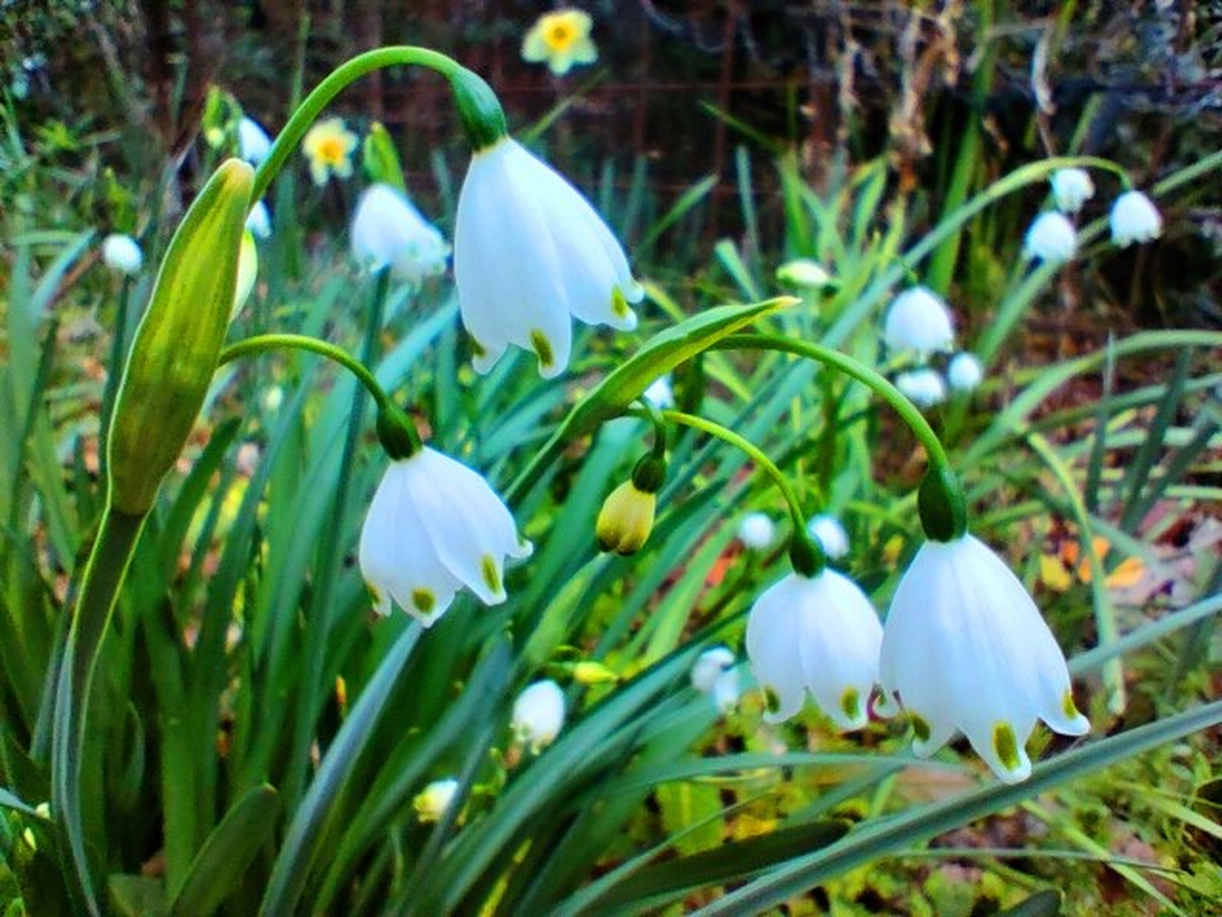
In the real world, how long is the thick green bud sheath seen at [178, 339] in cm? -> around 3.8 centimeters
Report the depth value at the thick green bud sheath seen at [178, 339]. Use cm. -> around 17.4 centimeters
